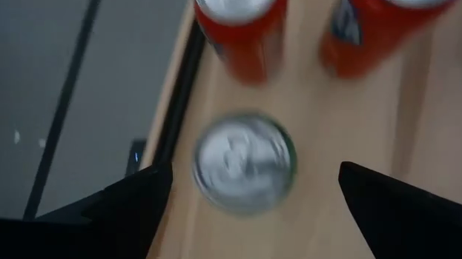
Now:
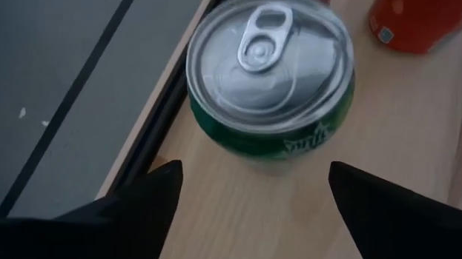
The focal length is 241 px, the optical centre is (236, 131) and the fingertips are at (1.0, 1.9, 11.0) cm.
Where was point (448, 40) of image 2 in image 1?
[379, 63]
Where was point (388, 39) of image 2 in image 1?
[333, 69]
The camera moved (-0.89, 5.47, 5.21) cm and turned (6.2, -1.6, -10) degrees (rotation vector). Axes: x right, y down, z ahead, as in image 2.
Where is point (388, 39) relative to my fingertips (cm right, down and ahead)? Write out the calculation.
In image 1: (333, 69)
Lens distortion: small
Corrected for the turn = (333, 69) rotated by (-6.2, 1.6, 10) degrees = (346, 114)
Disparity in y = 114 - 39 = 75 px
Pixels from centre = 114 - 131 = -17 px
Depth = (focal length * move down - pixels from centre * move ahead) / disparity = (241 * 5.47 - (-17) * 5.21) / 75 = (1318.27 - (-88.57)) / 75 = 1406.84 / 75 = 18.8 cm
Right of the camera ~ 12.0 cm
Down from the camera ~ -7.3 cm
Offset = (right, down, depth) - fingertips = (12.0, -7.3, 18.8) - (1.0, 1.9, 11.0) = (11.0, -9.2, 7.8) cm
If I closed now, would that point be between the fingertips? no
